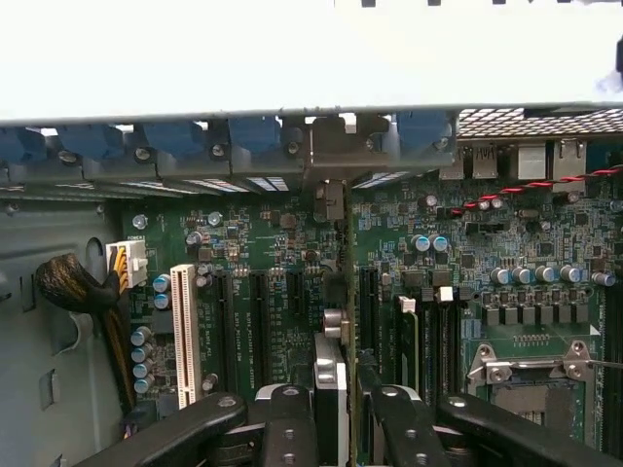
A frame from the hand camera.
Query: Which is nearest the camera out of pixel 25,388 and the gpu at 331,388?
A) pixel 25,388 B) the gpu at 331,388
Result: B)
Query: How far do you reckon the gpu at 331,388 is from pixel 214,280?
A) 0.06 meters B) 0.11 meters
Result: B)
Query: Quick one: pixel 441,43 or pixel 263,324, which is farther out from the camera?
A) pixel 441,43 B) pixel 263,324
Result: B)
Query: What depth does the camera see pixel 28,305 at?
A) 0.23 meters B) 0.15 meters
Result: B)
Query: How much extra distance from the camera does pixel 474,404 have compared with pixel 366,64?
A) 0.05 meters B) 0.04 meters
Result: B)
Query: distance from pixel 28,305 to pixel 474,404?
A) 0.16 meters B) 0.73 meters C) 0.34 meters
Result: A)
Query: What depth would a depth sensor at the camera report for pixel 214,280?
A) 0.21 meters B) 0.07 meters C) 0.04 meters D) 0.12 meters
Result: A)
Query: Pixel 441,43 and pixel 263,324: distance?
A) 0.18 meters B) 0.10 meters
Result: A)
